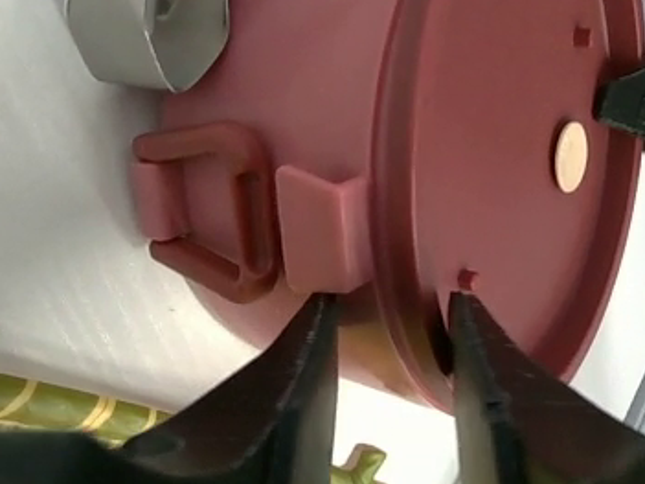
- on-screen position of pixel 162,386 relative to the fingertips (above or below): Below.
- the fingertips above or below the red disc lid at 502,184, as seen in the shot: Below.
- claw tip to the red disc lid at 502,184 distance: 49 millimetres.
